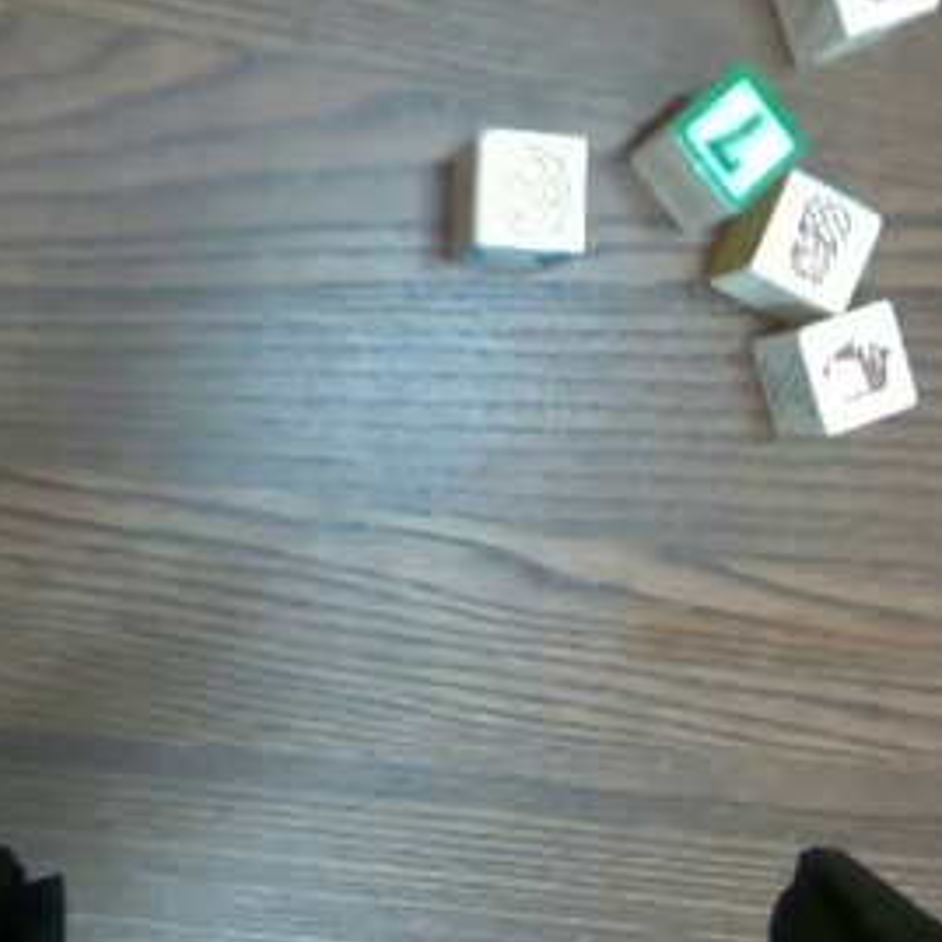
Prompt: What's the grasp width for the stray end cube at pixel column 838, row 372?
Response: It measures about 4.0 centimeters.

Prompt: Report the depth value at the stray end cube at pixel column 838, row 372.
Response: Depth: 31.4 centimeters.

